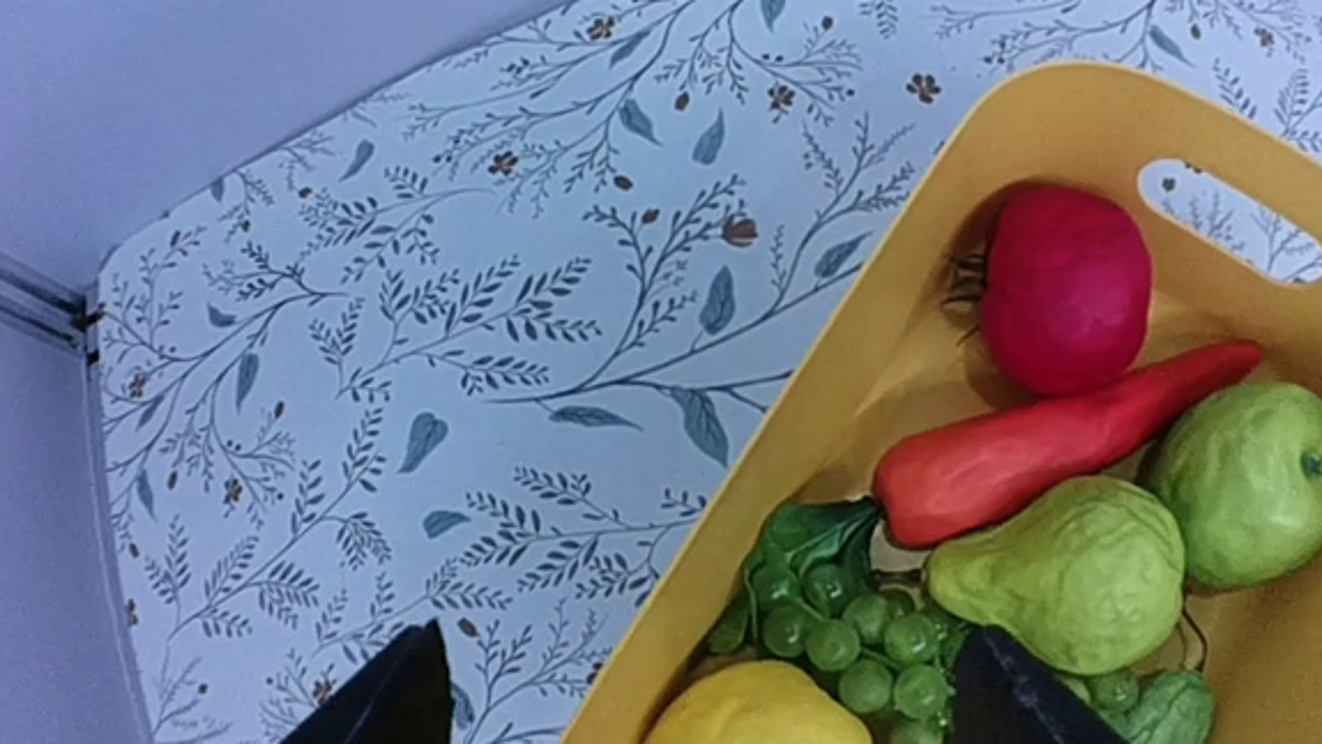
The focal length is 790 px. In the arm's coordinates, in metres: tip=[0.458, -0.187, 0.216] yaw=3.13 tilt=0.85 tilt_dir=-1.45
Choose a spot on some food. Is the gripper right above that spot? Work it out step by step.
Food: at (1251, 477)
Going straight down, the gripper lands at: (777, 616)
Offset right in the image: about 0.164 m
Offset up in the image: about 0.031 m
Image right, in the arm's axes = (cos(yaw), sin(yaw)) = (cos(3.13), sin(3.13)) = (-1.000, 0.012)
Image up, in the arm's axes = (-sin(yaw), cos(yaw)) = (-0.012, -1.000)
Move = offset right * image right + offset up * image up = 0.164 * (-1.000, 0.012) + 0.031 * (-0.012, -1.000) = (-0.164, -0.029) m
Goal = tip + move = (0.458, -0.187) + (-0.164, -0.029) = (0.294, -0.216) m
Length of the move = sqrt((-0.164)^2 + (-0.029)^2) = 0.167 m
Lined up (within 0.02 m)? 0.167 >= 0.02, so no
